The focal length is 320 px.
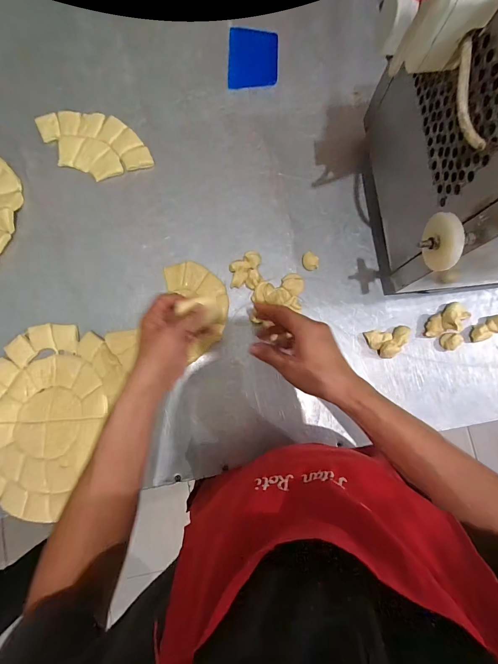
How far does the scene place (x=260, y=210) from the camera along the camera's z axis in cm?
61.0

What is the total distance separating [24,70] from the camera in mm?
637

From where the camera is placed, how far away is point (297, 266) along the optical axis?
59.3cm

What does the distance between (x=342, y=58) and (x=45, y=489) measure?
3.222 ft

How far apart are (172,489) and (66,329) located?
38.6cm

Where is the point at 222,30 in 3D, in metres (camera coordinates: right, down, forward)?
(-0.055, -0.619, 0.663)

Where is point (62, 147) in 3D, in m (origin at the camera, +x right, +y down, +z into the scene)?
(-0.360, -0.356, 0.623)

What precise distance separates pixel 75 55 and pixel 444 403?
977 millimetres

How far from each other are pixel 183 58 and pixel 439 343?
743 mm

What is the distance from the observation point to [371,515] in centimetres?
26.2

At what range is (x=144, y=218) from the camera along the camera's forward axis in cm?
59.8

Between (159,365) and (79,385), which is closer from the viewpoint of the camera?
(159,365)

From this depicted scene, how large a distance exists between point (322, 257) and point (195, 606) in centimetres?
52.8

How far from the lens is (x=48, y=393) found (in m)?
0.571

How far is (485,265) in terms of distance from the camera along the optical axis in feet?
1.789

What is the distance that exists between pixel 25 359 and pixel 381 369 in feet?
2.046

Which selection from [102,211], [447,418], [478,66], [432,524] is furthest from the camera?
[102,211]

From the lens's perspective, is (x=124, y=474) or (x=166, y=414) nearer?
(x=124, y=474)

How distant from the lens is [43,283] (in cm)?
59.4

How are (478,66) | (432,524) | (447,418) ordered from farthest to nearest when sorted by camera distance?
(447,418) → (478,66) → (432,524)

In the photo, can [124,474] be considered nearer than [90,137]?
Yes

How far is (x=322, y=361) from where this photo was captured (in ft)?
1.280

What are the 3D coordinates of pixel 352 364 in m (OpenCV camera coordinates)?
(0.182, 0.057, 0.570)
